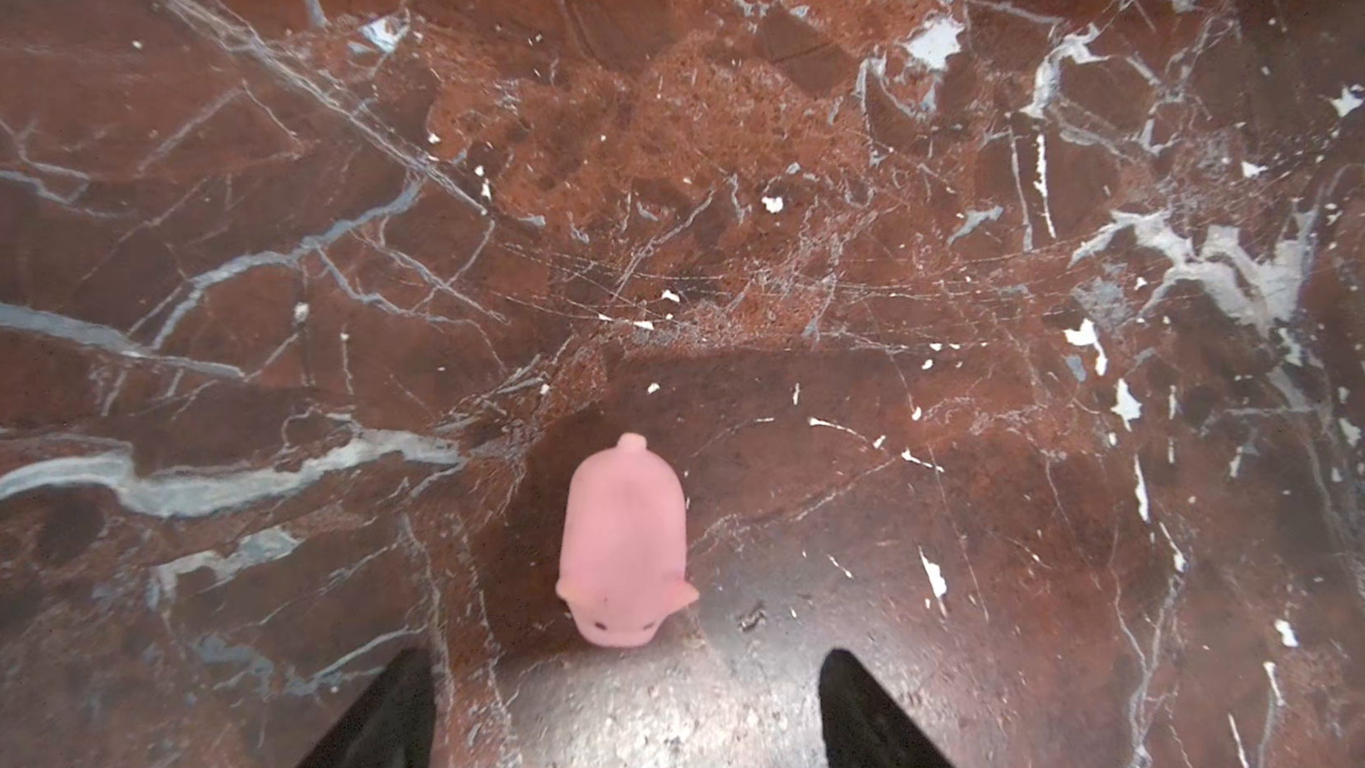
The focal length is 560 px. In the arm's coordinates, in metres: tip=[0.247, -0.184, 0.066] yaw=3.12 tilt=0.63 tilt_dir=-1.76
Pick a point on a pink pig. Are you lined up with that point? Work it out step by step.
Pink pig: at (621, 564)
Spot straight below the gripper: (609, 627)
Error right in the image: about 0.003 m
Error up in the image: about 0.013 m
Image right, in the arm's axes = (cos(yaw), sin(yaw)) = (cos(3.12), sin(3.12)) = (-1.000, 0.022)
Image up, in the arm's axes = (-sin(yaw), cos(yaw)) = (-0.022, -1.000)
Move = error right * image right + error up * image up = 0.003 * (-1.000, 0.022) + 0.013 * (-0.022, -1.000) = (-0.003, -0.013) m
Target = tip + move = (0.247, -0.184) + (-0.003, -0.013) = (0.244, -0.197) m
Length of the move = sqrt((-0.003)^2 + (-0.013)^2) = 0.013 m
Lined up (within 0.02 m)? 0.013 < 0.02, so yes
